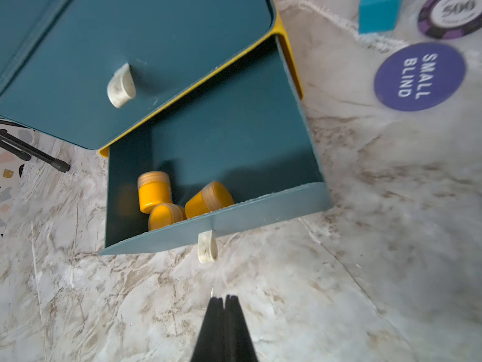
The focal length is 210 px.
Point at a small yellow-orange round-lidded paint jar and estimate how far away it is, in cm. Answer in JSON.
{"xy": [152, 182], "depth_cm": 21.6}
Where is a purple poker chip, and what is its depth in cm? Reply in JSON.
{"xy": [419, 76], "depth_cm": 14.6}
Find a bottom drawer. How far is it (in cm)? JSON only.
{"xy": [232, 136], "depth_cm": 21.4}
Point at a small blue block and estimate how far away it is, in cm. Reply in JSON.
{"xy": [379, 20], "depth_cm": 16.2}
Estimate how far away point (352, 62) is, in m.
0.175
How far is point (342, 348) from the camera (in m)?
0.135
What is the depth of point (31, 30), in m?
0.107
